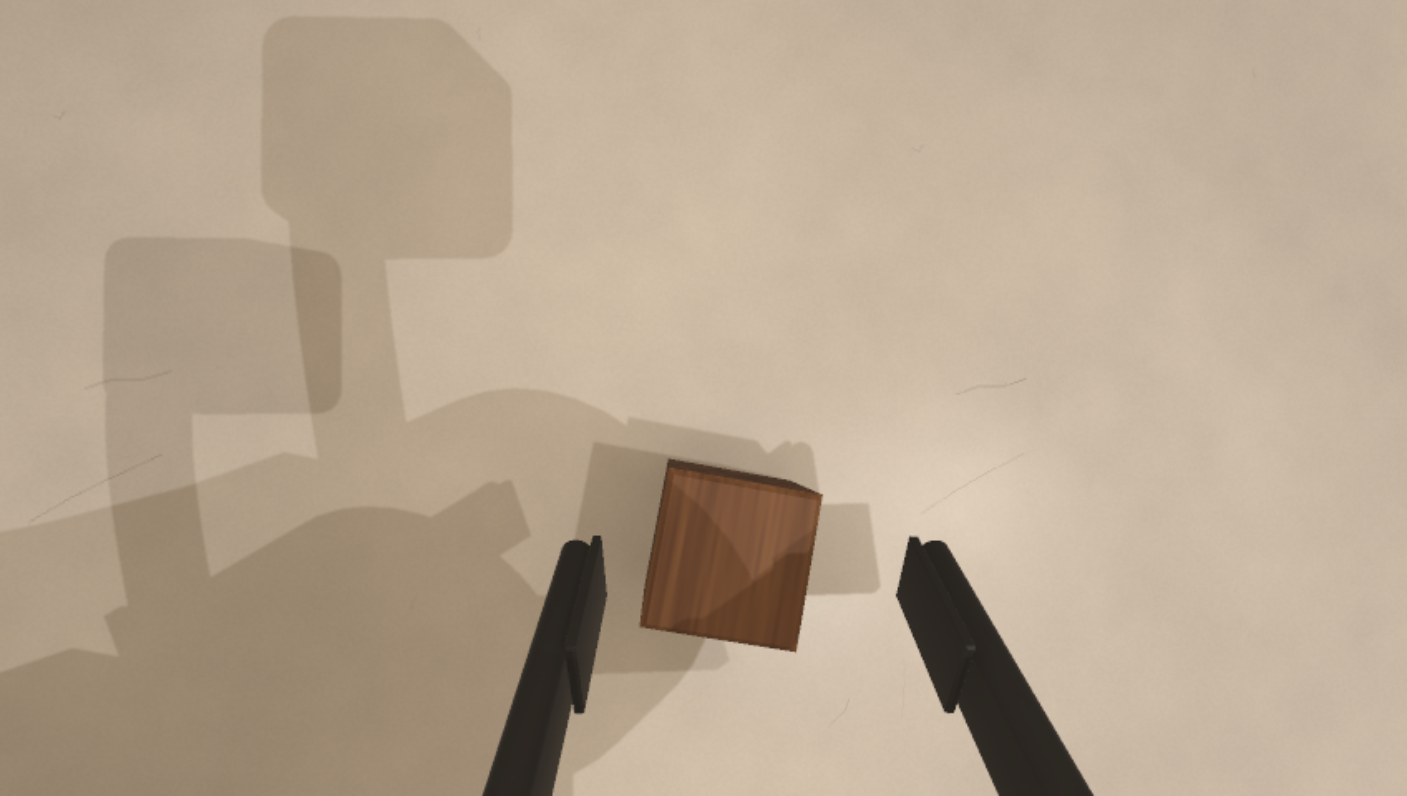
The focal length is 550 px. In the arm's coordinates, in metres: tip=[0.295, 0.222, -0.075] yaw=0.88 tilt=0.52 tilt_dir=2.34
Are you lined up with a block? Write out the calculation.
Block: at (730, 556)
Spot straight below the gripper: (746, 554)
Error right in the picture ≈ -0.004 m
Error up in the picture ≈ 0.000 m
Picture right, in the arm's axes = (cos(yaw), sin(yaw)) = (cos(0.88), sin(0.88)) = (0.637, 0.771)
Picture up, in the arm's axes = (-sin(yaw), cos(yaw)) = (-0.771, 0.637)
Move = error right · picture right + error up · picture up = -0.004 · (0.637, 0.771) + 0.000 · (-0.771, 0.637) = (-0.003, -0.003) m
Target = tip + move = (0.295, 0.222) + (-0.003, -0.003) = (0.292, 0.219) m
Length of the move = √((-0.003)² + (-0.003)²) = 0.004 m
Lined up (within 0.02 m)? 0.004 < 0.02, so yes
